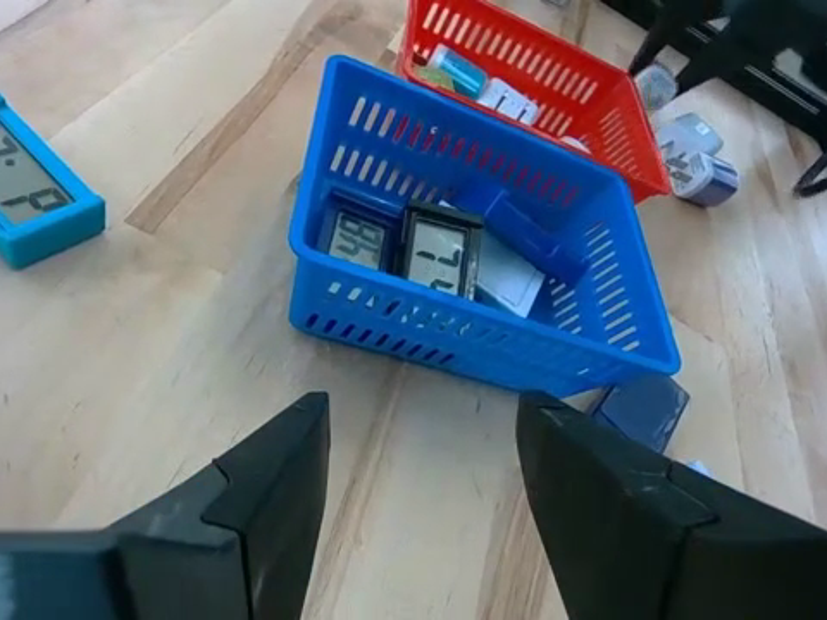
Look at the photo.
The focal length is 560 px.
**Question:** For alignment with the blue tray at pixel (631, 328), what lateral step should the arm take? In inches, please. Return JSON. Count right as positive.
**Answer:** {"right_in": 3.7}

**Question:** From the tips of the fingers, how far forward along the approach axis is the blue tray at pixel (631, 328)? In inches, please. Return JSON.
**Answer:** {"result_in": 4.7}

